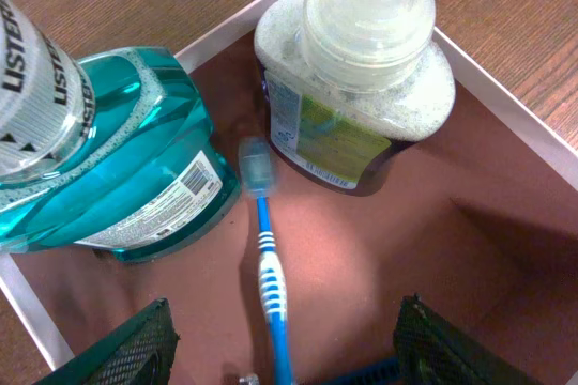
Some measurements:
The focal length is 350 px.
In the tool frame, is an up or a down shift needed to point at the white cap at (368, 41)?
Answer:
up
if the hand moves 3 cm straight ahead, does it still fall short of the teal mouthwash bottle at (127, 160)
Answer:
no
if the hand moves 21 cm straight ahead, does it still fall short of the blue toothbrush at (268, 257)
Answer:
no
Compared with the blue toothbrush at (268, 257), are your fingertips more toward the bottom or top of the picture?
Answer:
bottom
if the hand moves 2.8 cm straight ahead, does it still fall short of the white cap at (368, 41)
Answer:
yes
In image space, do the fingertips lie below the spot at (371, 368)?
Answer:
no
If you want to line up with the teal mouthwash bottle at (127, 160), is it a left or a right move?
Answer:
left
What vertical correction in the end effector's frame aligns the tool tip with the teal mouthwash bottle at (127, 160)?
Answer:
up: 3.9 cm
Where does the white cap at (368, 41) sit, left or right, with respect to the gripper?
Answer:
right
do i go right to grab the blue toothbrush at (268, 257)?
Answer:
no
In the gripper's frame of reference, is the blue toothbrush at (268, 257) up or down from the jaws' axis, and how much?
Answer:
down: 4.9 cm
